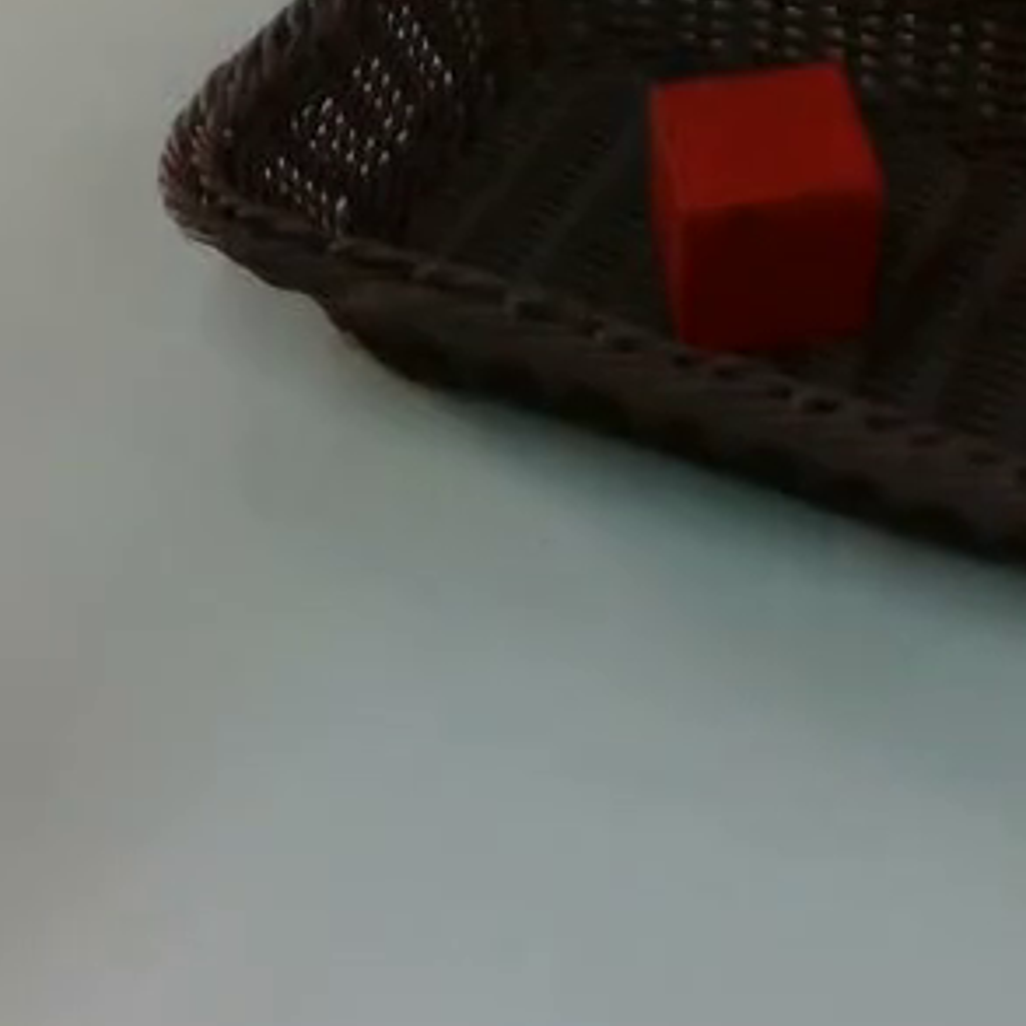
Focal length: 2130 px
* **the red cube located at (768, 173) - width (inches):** 2.1
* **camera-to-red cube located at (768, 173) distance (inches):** 20.1
